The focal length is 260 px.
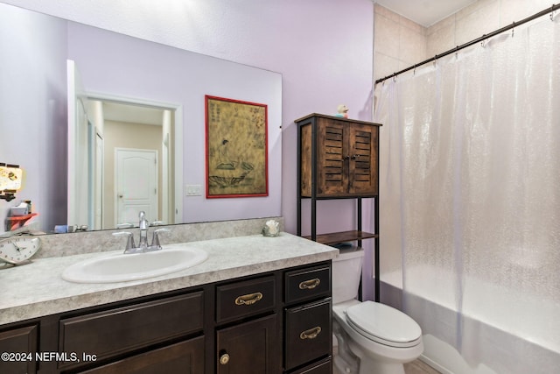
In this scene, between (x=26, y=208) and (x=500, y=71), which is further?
(x=500, y=71)

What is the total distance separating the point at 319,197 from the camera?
1.62m

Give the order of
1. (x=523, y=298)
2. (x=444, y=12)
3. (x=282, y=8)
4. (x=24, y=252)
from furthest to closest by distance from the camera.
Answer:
(x=444, y=12) > (x=282, y=8) > (x=523, y=298) > (x=24, y=252)

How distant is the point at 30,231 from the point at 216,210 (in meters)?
0.80

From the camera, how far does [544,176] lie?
1.34 m

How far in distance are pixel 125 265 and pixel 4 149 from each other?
2.18 feet

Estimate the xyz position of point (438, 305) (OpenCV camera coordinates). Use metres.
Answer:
(1.04, 0.77, 1.72)

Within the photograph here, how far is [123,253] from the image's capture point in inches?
46.2

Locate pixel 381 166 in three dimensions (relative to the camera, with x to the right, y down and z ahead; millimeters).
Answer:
(820, -163, 2143)

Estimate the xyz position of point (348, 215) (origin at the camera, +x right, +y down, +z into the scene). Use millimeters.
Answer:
(539, 227, 2072)

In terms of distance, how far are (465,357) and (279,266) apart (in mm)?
1406

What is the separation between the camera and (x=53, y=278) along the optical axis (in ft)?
2.89

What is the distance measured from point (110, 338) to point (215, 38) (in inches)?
60.0

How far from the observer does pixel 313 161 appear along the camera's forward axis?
159cm

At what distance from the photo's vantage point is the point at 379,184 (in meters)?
2.00

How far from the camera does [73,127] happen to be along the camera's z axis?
1200mm

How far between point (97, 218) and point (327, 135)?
132cm

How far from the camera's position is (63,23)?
1.21 metres

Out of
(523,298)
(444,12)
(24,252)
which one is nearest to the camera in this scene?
(24,252)

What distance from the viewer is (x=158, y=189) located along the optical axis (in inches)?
54.9

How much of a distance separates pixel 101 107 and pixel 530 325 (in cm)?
242

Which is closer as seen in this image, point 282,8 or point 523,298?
point 523,298

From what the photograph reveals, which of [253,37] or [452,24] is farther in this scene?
[452,24]
